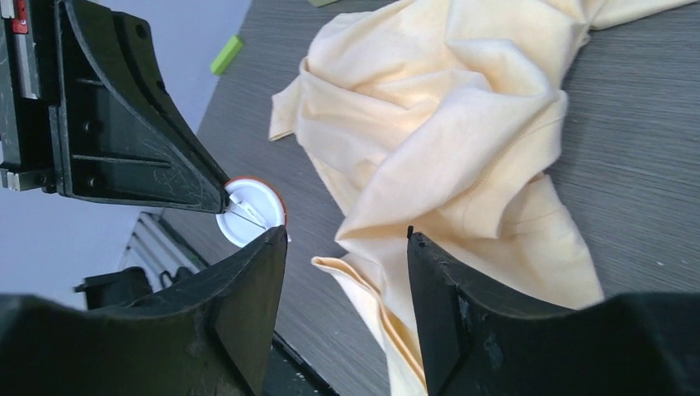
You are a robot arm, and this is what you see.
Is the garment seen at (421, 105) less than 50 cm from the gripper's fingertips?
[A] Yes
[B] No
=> [A] Yes
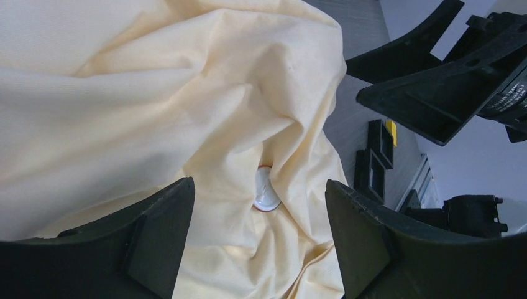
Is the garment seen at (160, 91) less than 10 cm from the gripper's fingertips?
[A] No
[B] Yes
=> [B] Yes
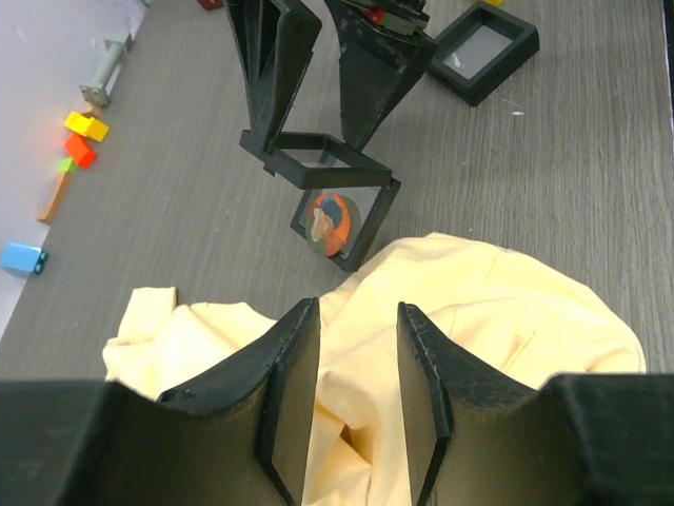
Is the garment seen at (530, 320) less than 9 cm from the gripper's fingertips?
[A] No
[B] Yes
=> [A] No
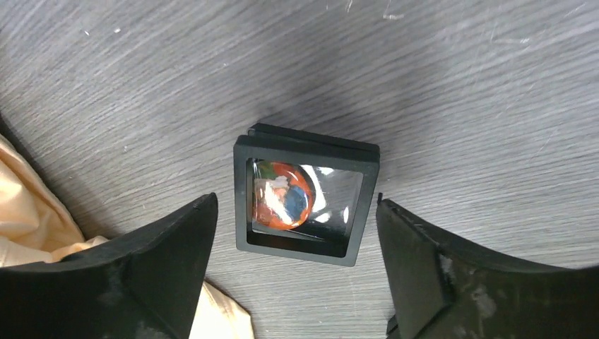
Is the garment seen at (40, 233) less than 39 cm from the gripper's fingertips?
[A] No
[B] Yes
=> [B] Yes
